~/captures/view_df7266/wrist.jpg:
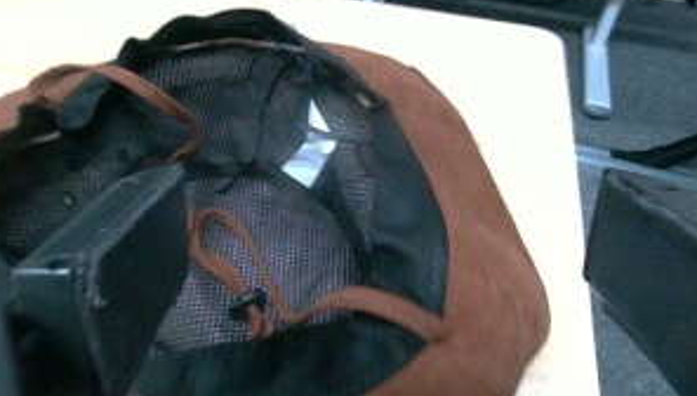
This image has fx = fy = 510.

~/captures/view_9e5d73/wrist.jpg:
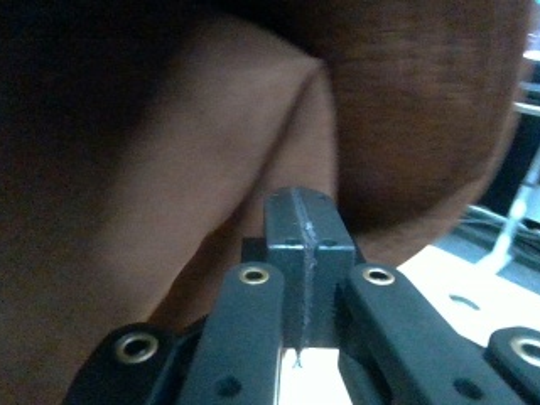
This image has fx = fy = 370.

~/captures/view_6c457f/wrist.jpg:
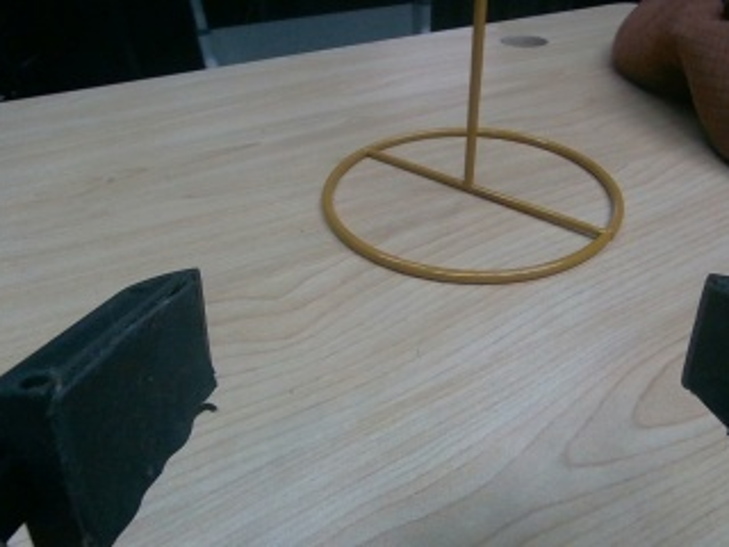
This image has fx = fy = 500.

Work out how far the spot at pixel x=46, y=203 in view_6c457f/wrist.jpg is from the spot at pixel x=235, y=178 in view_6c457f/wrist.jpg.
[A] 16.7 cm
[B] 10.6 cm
[B] 10.6 cm
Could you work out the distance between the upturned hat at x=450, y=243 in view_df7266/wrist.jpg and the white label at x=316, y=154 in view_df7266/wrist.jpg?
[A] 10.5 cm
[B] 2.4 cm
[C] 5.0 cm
[A] 10.5 cm
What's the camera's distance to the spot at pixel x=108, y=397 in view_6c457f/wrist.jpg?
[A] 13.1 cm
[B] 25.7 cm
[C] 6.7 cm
[C] 6.7 cm
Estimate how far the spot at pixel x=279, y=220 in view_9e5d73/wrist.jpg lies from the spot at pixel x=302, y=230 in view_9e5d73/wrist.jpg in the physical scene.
0.8 cm
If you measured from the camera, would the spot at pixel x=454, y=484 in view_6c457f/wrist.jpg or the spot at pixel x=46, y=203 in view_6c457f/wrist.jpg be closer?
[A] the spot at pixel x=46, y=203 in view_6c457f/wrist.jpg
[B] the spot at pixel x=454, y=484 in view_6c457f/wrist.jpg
[B] the spot at pixel x=454, y=484 in view_6c457f/wrist.jpg
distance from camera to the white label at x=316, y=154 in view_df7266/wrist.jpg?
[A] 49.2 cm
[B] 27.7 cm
[B] 27.7 cm
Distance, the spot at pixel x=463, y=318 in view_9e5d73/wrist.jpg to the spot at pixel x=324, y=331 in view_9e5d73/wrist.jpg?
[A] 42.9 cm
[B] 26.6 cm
[A] 42.9 cm
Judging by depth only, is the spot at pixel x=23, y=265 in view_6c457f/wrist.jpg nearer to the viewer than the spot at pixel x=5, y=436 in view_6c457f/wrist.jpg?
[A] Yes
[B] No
[B] No
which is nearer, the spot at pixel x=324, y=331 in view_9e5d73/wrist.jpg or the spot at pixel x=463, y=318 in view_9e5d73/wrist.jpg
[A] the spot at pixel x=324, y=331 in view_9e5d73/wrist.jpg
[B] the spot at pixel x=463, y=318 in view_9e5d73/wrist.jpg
[A] the spot at pixel x=324, y=331 in view_9e5d73/wrist.jpg
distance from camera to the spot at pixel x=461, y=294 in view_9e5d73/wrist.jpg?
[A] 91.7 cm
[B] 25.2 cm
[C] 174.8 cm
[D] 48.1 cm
[D] 48.1 cm
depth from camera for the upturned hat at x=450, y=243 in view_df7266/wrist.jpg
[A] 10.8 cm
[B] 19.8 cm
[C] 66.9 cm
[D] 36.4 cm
[B] 19.8 cm
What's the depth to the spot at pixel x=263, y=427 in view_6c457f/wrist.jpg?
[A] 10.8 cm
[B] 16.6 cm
[B] 16.6 cm
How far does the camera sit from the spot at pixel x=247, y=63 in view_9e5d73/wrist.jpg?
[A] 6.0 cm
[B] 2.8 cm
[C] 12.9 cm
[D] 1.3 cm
[C] 12.9 cm
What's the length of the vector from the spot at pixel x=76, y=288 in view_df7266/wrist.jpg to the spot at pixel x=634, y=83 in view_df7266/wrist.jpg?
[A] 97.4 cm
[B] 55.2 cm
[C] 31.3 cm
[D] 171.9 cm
[D] 171.9 cm
